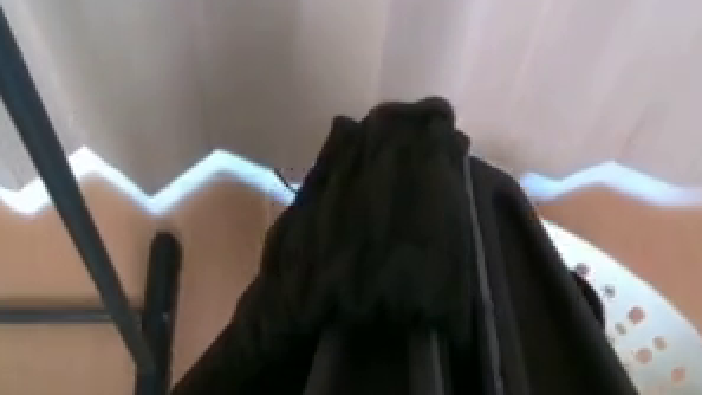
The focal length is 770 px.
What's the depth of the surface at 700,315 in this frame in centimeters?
109.7 cm
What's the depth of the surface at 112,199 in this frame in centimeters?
113.6 cm
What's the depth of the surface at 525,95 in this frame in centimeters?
96.4 cm
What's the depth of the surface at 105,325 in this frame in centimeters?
102.8 cm
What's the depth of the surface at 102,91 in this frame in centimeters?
93.8 cm
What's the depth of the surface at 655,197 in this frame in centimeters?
119.3 cm
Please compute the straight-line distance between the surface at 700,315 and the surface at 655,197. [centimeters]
19.9 cm
